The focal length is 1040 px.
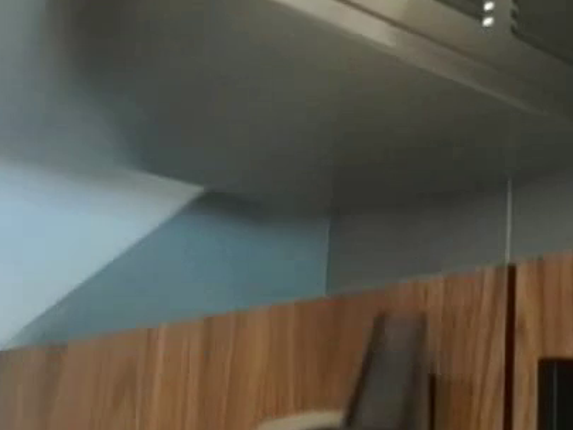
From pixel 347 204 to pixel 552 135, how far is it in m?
0.268

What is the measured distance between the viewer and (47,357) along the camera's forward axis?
2.812 ft

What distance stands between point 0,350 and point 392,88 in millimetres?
445

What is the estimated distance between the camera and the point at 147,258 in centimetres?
103.1

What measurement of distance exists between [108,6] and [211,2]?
0.195ft

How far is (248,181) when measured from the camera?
0.937 metres

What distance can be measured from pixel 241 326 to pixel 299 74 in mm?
170

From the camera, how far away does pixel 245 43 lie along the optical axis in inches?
25.71

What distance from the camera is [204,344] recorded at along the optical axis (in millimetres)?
667

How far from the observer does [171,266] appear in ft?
3.421

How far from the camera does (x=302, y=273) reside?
1.114 metres

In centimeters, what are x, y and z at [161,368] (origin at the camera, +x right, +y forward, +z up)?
(-7.7, 70.4, -10.0)

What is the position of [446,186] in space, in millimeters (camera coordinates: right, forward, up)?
(142, 917, 26)

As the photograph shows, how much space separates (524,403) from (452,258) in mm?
534

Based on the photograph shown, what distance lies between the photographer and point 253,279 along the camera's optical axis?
1084mm

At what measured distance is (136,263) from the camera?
40.35 inches

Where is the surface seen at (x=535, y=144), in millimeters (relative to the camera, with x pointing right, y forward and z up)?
(192, 787, 55)
